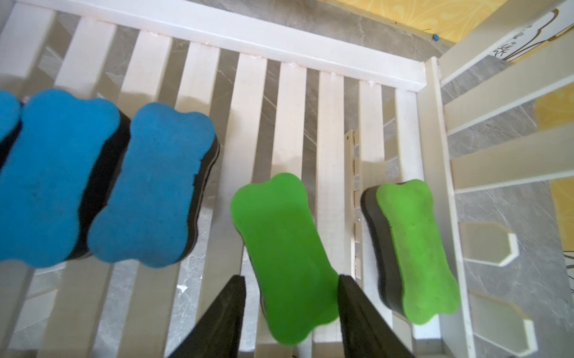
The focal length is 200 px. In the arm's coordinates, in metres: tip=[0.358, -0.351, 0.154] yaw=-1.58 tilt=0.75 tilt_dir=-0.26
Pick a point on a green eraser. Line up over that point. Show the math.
Green eraser: at (429, 296)
Where the gripper would land: (281, 277)
Offset right in the picture ≈ 0.076 m
Offset up in the picture ≈ -0.007 m
Picture right, in the arm's axes = (cos(yaw), sin(yaw)) = (cos(-1.58), sin(-1.58)) = (-0.009, -1.000)
Picture up, in the arm's axes = (-sin(yaw), cos(yaw)) = (1.000, -0.009)
Move = offset right × picture right + offset up × picture up = 0.076 × (-0.009, -1.000) + (-0.007) × (1.000, -0.009) = (-0.008, -0.076) m
Goal = tip + move = (0.358, -0.351) + (-0.008, -0.076) = (0.350, -0.427) m
Distance to move = √((-0.008)² + (-0.076)²) = 0.076 m
Lined up before moving (within 0.02 m)? 0.076 ≥ 0.02, so no
